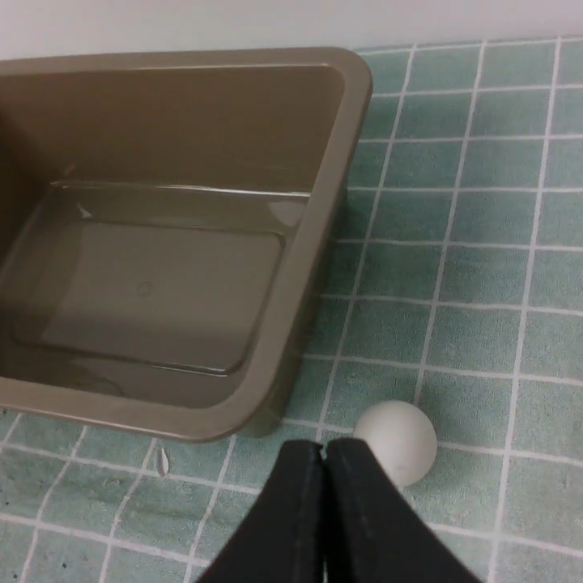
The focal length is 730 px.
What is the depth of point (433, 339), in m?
0.40
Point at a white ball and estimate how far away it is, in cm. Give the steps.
Pixel: (396, 427)
Edges: (373, 406), (427, 471)
Span in pixels = √((427 - 373)² + (471 - 406)²) = 85 px
True span ≈ 3.9 cm
Depth = focal length · true span / span in pixels = 730 · 3.9 / 85 = 33.5 cm
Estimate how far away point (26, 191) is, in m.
0.55
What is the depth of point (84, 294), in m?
0.50
